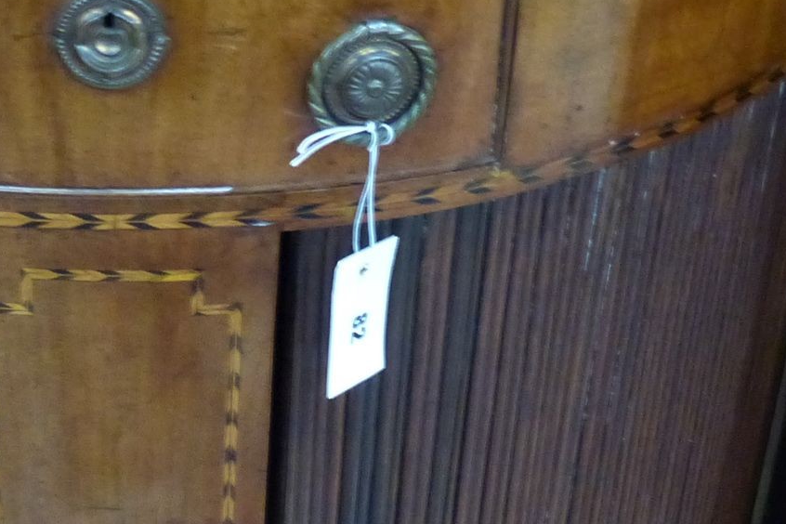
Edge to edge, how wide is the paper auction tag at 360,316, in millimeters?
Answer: 22 mm
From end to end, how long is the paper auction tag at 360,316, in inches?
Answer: 2.6 in
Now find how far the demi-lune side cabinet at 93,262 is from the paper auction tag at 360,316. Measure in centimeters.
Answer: 11.5 cm
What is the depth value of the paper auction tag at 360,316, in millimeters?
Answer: 1353 mm
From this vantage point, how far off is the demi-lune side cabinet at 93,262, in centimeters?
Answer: 132.5 cm
